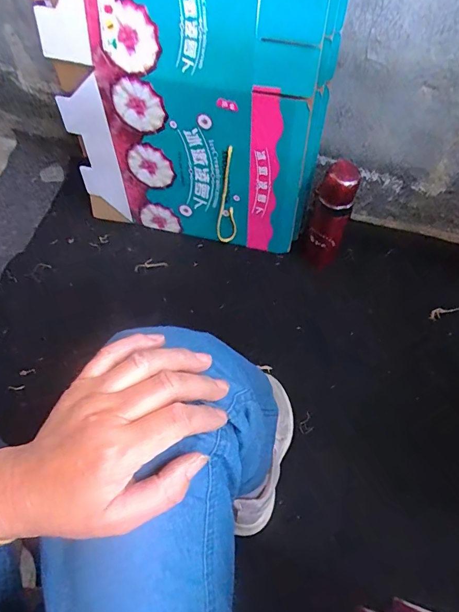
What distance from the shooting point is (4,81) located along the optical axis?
36.15 inches

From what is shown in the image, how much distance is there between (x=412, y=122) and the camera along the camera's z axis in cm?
70.6

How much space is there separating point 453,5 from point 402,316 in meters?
0.50

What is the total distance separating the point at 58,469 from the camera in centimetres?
22.1

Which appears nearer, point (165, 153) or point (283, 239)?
point (165, 153)

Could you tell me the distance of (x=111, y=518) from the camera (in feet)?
0.72

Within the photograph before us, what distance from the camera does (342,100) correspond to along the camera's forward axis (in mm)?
711

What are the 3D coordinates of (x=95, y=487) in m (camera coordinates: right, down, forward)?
(-0.070, 0.095, 0.215)

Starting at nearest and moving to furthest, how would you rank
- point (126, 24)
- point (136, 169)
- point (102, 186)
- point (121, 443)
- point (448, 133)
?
point (121, 443) < point (126, 24) < point (448, 133) < point (136, 169) < point (102, 186)

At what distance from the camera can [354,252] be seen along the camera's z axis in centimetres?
87.3

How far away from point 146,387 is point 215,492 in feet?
0.32

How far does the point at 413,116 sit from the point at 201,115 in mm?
360

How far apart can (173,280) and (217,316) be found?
132 mm

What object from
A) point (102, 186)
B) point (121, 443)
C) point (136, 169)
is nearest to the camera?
point (121, 443)

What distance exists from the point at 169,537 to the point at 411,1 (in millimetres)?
691

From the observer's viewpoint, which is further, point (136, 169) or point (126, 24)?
point (136, 169)

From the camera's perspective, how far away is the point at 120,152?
808mm

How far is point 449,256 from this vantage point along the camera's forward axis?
2.620 feet

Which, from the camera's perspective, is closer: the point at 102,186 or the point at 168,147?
the point at 168,147

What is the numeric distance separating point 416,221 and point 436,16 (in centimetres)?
41.9

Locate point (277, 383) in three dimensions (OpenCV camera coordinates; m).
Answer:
(0.090, 0.145, 0.745)

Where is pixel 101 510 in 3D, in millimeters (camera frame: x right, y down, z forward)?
(-68, 110, 218)

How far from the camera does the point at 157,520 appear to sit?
0.811 ft
